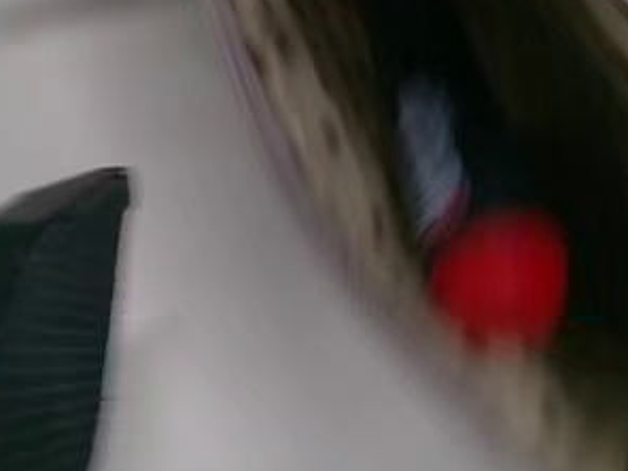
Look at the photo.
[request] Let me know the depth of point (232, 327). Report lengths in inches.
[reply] Roughly 6 inches from the viewpoint.
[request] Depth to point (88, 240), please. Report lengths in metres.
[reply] Point (88, 240) sits about 0.09 metres away.
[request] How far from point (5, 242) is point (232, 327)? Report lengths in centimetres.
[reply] It comes to 9 centimetres.
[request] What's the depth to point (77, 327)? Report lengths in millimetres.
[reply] I'd estimate 83 millimetres.
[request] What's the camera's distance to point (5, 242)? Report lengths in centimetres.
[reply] Looks like 7 centimetres.
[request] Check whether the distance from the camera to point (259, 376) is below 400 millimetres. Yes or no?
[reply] Yes
